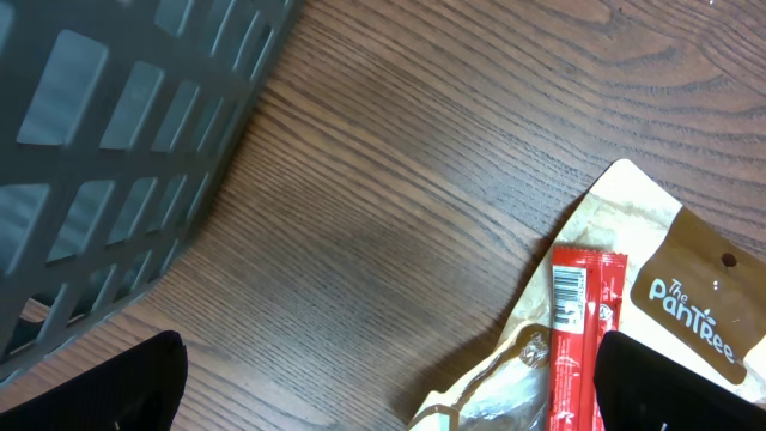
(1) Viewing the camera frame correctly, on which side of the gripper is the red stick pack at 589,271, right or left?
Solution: right
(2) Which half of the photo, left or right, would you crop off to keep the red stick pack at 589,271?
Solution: left
